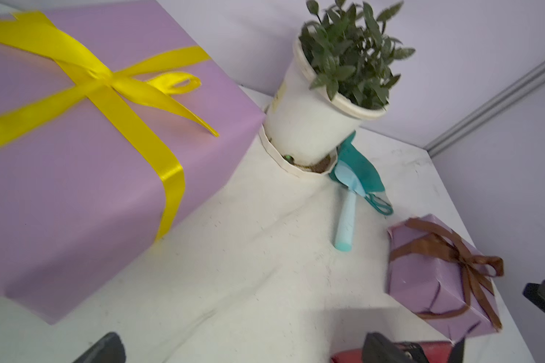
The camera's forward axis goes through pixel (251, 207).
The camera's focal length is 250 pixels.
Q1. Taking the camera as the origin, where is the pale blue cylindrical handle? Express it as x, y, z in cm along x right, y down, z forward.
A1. (16.1, 2.0, 40.0)

